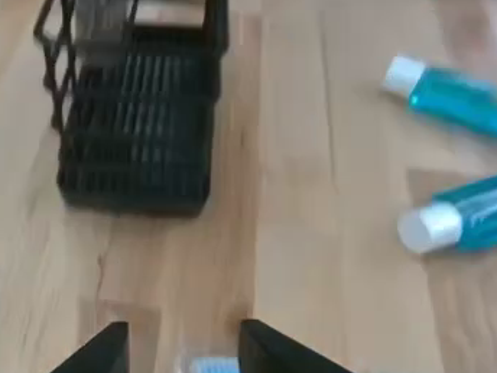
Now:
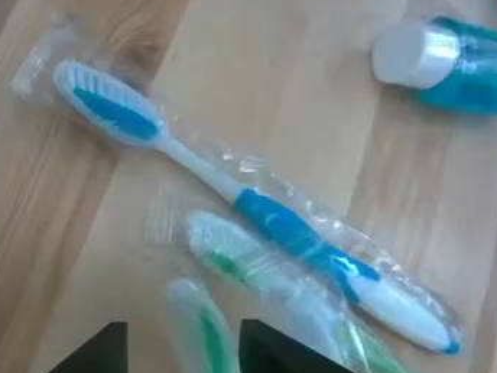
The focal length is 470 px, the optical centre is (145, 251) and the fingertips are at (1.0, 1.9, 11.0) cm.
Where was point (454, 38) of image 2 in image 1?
[451, 208]
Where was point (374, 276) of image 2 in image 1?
out of view
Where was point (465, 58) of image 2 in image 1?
[472, 213]
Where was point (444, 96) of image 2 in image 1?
[475, 241]
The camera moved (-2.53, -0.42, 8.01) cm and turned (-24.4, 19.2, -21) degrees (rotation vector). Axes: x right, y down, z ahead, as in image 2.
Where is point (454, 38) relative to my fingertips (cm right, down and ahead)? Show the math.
Same point in image 1: (451, 208)
Lens distortion: small
Without the rotation = (451, 208) rotated by (24.4, -19.2, 21) degrees = (308, 96)
Disparity in x = 308 - 454 = -146 px
Pixels from centre = 308 - 145 = 163 px
Depth = (focal length · move right - pixels from centre · move ahead) / disparity = (470 · (-2.53) - 163 · 8.01) / (-146) = (-1189.1 - 1305.63) / (-146) = -2494.73 / (-146) = 17.1 cm
Right of the camera ≈ 11.4 cm
Down from the camera ≈ -7.9 cm
From the fingertips = (right, down, depth) - fingertips = (11.4, -7.9, 17.1) - (1.0, 1.9, 11.0) = (10.4, -9.8, 6.1) cm
Between the fingers? no
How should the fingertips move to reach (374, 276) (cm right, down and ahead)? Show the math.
Same point in image 1: out of view, so can't triangulate
Depth by eye ≈ 16.4 cm
Right of the camera = (x - centre x) · depth / focal length = (374 - 145) · 16.4 / 470 = 8.0 cm
Down from the camera = (y - centre y) · depth / focal length = (276 - 251) · 16.4 / 470 = 0.9 cm
From the fingertips = (right, down, depth) - fingertips = (8.0, 0.9, 16.4) - (1.0, 1.9, 11.0) = (7.0, -1.0, 5.4) cm
Between the fingers? no
